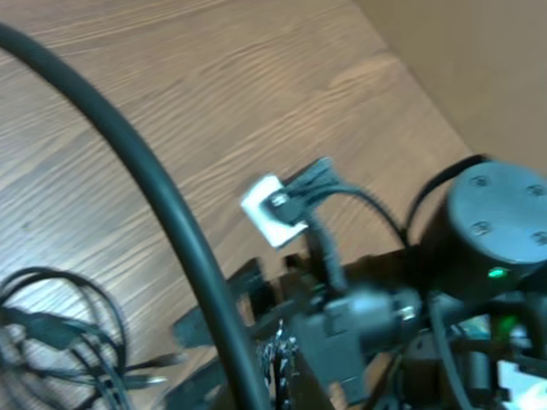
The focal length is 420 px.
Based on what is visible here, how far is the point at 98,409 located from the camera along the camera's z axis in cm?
37.9

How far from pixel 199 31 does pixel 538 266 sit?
578 millimetres

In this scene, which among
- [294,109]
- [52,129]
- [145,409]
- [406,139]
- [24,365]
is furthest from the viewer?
[406,139]

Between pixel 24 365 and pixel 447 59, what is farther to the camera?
pixel 447 59

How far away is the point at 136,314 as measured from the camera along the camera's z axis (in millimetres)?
440

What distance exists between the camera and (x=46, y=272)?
0.412 m

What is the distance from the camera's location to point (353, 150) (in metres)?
0.716

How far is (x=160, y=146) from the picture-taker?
0.530 metres

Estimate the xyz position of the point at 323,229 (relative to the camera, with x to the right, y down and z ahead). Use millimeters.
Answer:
(28, 14, 238)

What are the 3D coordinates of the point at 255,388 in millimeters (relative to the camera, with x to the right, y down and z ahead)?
(-3, 27, 63)

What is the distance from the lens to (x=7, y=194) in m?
0.420

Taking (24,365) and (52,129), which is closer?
(24,365)

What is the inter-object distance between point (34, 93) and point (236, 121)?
0.252m

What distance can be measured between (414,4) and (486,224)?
776 millimetres

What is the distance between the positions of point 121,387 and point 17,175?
0.243 metres

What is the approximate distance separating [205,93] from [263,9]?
238mm

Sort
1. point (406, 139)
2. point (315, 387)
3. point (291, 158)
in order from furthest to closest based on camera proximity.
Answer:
point (406, 139), point (291, 158), point (315, 387)

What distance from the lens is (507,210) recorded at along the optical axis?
19.8 centimetres

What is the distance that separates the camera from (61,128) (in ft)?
1.556

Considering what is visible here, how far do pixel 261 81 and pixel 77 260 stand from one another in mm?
387

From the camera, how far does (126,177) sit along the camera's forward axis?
49.2cm

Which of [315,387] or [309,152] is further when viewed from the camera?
[309,152]

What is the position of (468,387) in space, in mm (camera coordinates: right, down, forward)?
(200, 187, 426)
